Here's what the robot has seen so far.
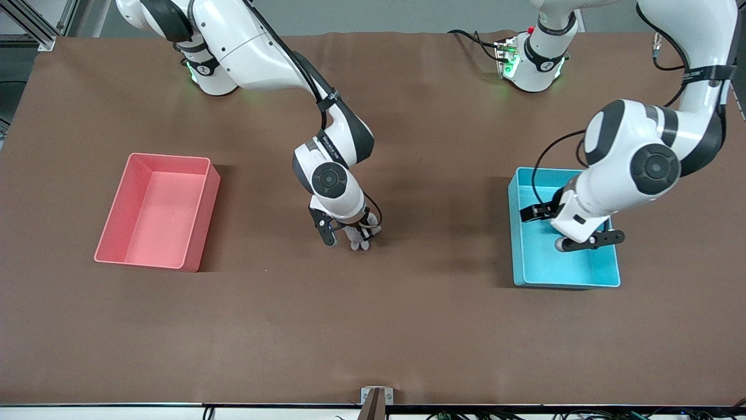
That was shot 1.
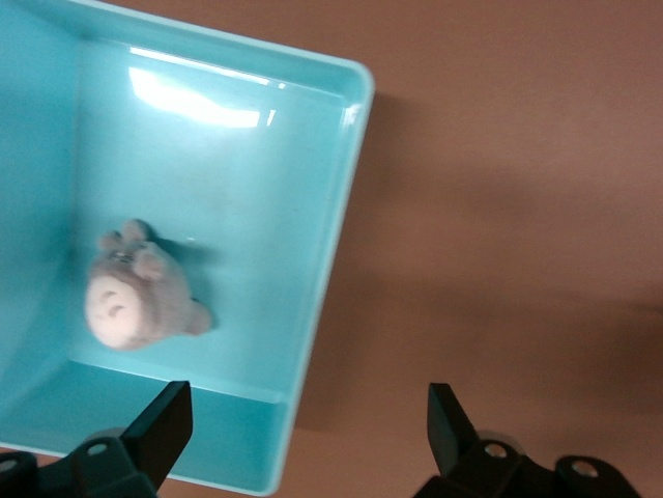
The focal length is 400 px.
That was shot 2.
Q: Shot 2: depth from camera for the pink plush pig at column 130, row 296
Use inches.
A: ~11.6 in
